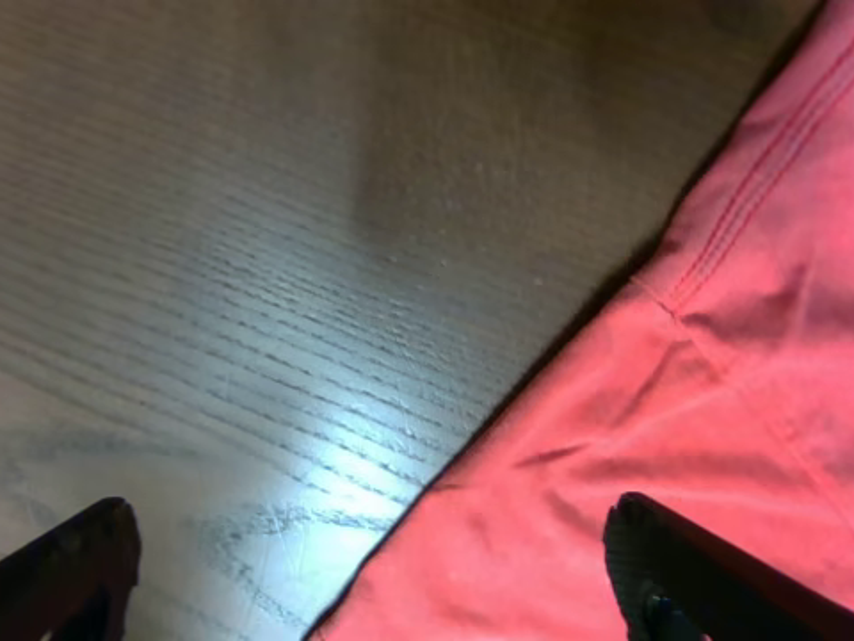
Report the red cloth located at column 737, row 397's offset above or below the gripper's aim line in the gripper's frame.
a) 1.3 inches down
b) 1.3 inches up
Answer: a)
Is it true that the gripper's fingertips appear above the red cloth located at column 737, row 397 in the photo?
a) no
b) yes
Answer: a)
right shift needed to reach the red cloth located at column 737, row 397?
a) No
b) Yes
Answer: b)
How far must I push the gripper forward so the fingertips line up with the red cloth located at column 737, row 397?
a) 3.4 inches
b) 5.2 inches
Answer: a)
